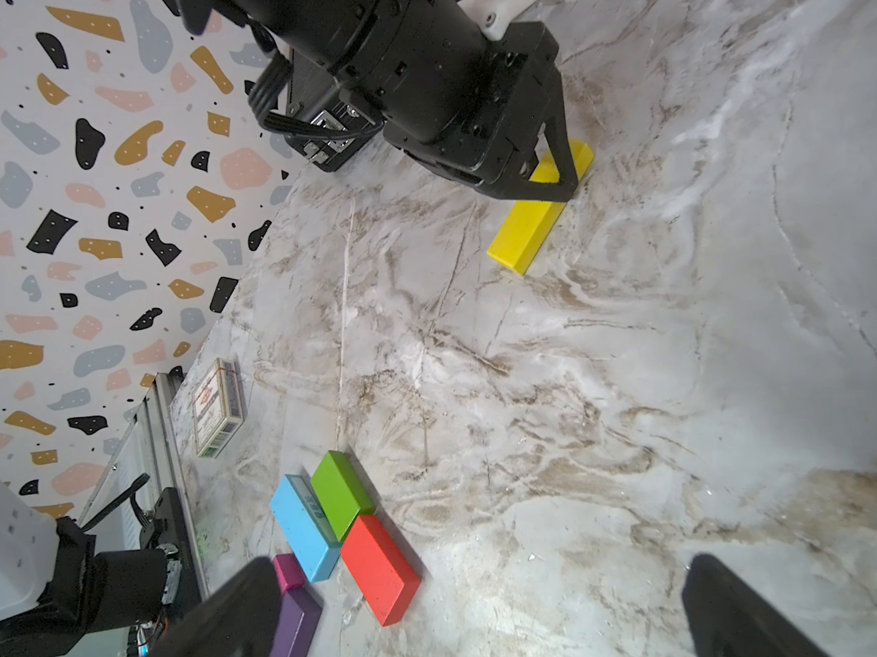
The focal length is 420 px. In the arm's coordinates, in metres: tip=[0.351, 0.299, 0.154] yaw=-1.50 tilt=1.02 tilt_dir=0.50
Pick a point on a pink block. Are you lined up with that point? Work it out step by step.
Pink block: at (291, 579)
Going straight down, the gripper lands at: (650, 561)
Offset right in the image: about -0.267 m
Offset up in the image: about -0.018 m
Image right, in the arm's axes = (cos(yaw), sin(yaw)) = (cos(-1.50), sin(-1.50)) = (0.071, -0.997)
Image up, in the arm's axes = (-sin(yaw), cos(yaw)) = (0.997, 0.071)
Move = offset right * image right + offset up * image up = -0.267 * (0.071, -0.997) + (-0.018) * (0.997, 0.071) = (-0.037, 0.265) m
Target = tip + move = (0.351, 0.299) + (-0.037, 0.265) = (0.314, 0.564) m
Length of the move = sqrt((-0.037)^2 + 0.265^2) = 0.268 m
Lined up (within 0.02 m)? 0.268 >= 0.02, so no
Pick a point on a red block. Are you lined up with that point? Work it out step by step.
Red block: at (387, 579)
Going straight down, the gripper lands at: (650, 561)
Offset right in the image: about -0.158 m
Offset up in the image: about -0.013 m
Image right, in the arm's axes = (cos(yaw), sin(yaw)) = (cos(-1.50), sin(-1.50)) = (0.071, -0.997)
Image up, in the arm's axes = (-sin(yaw), cos(yaw)) = (0.997, 0.071)
Move = offset right * image right + offset up * image up = -0.158 * (0.071, -0.997) + (-0.013) * (0.997, 0.071) = (-0.024, 0.157) m
Target = tip + move = (0.351, 0.299) + (-0.024, 0.157) = (0.327, 0.456) m
Length of the move = sqrt((-0.024)^2 + 0.157^2) = 0.159 m
Lined up (within 0.02 m)? 0.159 >= 0.02, so no
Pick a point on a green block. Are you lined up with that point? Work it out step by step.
Green block: at (341, 493)
Going straight down, the gripper lands at: (650, 561)
Offset right in the image: about -0.210 m
Offset up in the image: about 0.037 m
Image right, in the arm's axes = (cos(yaw), sin(yaw)) = (cos(-1.50), sin(-1.50)) = (0.071, -0.997)
Image up, in the arm's axes = (-sin(yaw), cos(yaw)) = (0.997, 0.071)
Move = offset right * image right + offset up * image up = -0.210 * (0.071, -0.997) + 0.037 * (0.997, 0.071) = (0.022, 0.212) m
Target = tip + move = (0.351, 0.299) + (0.022, 0.212) = (0.373, 0.511) m
Length of the move = sqrt(0.022^2 + 0.212^2) = 0.213 m
Lined up (within 0.02 m)? 0.213 >= 0.02, so no
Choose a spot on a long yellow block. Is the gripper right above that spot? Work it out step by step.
Long yellow block: at (523, 231)
Going straight down, the gripper lands at: (650, 561)
Offset right in the image: about -0.048 m
Offset up in the image: about 0.183 m
Image right, in the arm's axes = (cos(yaw), sin(yaw)) = (cos(-1.50), sin(-1.50)) = (0.071, -0.997)
Image up, in the arm's axes = (-sin(yaw), cos(yaw)) = (0.997, 0.071)
Move = offset right * image right + offset up * image up = -0.048 * (0.071, -0.997) + 0.183 * (0.997, 0.071) = (0.179, 0.061) m
Target = tip + move = (0.351, 0.299) + (0.179, 0.061) = (0.530, 0.360) m
Length of the move = sqrt(0.179^2 + 0.061^2) = 0.189 m
Lined up (within 0.02 m)? 0.189 >= 0.02, so no
